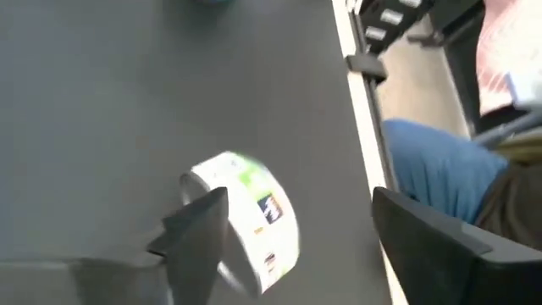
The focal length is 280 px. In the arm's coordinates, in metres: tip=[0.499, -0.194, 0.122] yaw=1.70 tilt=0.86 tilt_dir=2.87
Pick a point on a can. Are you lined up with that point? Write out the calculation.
Can: at (246, 223)
Spot straight below the gripper: (268, 217)
Offset right in the image ≈ -0.012 m
Offset up in the image ≈ -0.004 m
Image right, in the arm's axes = (cos(yaw), sin(yaw)) = (cos(1.70), sin(1.70)) = (-0.129, 0.992)
Image up, in the arm's axes = (-sin(yaw), cos(yaw)) = (-0.992, -0.129)
Move = offset right × image right + offset up × image up = -0.012 × (-0.129, 0.992) + (-0.004) × (-0.992, -0.129) = (0.006, -0.011) m
Target = tip + move = (0.499, -0.194) + (0.006, -0.011) = (0.505, -0.205) m
Length of the move = √(0.006² + (-0.011)²) = 0.013 m
Lined up (within 0.02 m)? 0.013 < 0.02, so yes
